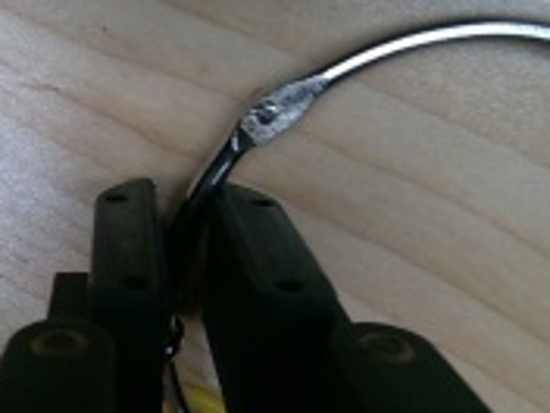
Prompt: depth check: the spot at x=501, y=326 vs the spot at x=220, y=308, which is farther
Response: spot at x=501, y=326

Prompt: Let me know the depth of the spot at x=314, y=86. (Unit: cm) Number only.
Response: 10

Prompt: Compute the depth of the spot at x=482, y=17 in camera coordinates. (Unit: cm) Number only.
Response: 10

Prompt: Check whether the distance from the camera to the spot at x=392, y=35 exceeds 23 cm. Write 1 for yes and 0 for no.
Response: 0

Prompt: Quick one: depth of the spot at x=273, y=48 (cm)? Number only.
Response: 10

